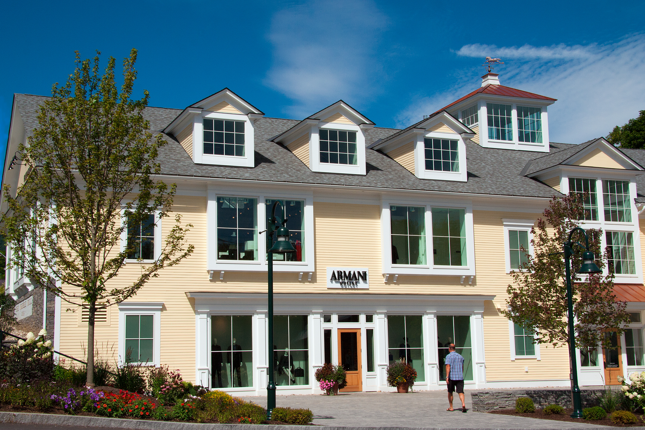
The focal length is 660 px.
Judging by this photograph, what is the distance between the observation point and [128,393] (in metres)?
14.3

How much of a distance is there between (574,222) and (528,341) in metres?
5.75

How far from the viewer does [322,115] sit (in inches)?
957

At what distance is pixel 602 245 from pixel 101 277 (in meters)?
20.0

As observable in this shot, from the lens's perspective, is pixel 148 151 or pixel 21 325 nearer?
pixel 148 151

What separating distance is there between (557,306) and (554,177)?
8.56 meters

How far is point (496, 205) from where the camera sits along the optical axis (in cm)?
2556

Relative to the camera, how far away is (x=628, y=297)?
25.7 metres

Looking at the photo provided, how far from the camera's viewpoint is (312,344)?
22312mm

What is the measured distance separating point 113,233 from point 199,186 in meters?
6.09

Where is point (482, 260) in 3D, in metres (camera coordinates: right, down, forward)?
(6.11, 1.72, 25.05)

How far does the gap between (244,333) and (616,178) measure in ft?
55.3

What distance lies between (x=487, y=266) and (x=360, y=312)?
556cm

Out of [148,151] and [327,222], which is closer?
[148,151]

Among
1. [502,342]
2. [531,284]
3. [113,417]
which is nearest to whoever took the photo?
[113,417]

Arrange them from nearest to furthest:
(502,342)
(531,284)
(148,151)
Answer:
(148,151) → (531,284) → (502,342)

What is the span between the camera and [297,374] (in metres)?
22.1

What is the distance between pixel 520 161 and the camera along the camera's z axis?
3033cm

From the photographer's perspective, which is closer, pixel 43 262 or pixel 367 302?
pixel 43 262

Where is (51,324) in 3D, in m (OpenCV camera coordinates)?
(-8.14, 3.28, 19.70)

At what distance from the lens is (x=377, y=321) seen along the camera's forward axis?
23.2m

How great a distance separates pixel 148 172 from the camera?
52.6 ft

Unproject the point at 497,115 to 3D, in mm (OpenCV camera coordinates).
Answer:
(8722, -4957, 32594)
